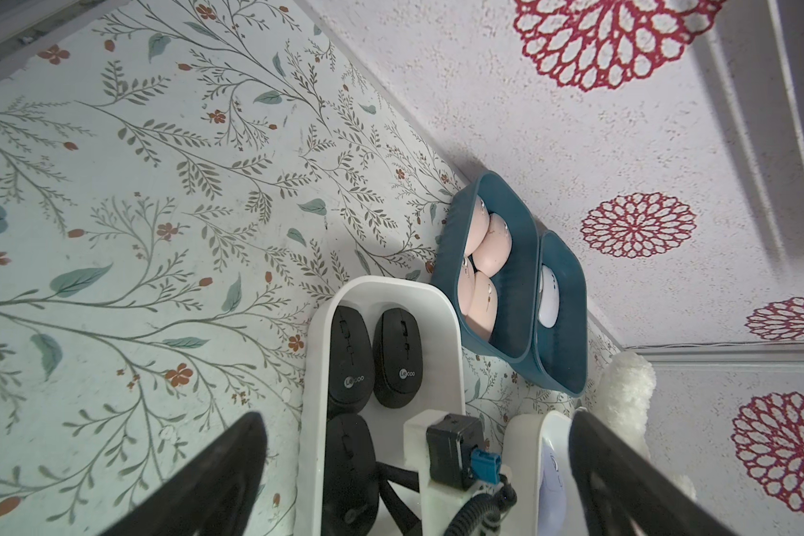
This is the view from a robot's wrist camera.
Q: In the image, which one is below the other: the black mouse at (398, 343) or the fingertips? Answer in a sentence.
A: In the image, the fingertips are below the black mouse at (398, 343).
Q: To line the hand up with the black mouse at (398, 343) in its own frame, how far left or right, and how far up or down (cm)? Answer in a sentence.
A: To line the gripper up with the black mouse at (398, 343) in its own frame, it should move 2.6 centimeters to the left and 15.6 centimeters down.
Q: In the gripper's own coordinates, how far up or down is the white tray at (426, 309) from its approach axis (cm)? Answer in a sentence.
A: The gripper's vertical error to the white tray at (426, 309), expressed in its own frame, is 14.3 centimeters down.
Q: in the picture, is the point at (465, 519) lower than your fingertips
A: Yes.
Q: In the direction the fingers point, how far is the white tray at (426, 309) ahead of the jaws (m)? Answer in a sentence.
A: The remaining forward travel before the fingers are even with the white tray at (426, 309) is 0.241 meters.
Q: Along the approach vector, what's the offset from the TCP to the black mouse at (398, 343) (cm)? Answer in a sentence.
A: The forward distance from the fingertips along the gripper's axis to the black mouse at (398, 343) is 20.3 centimeters.
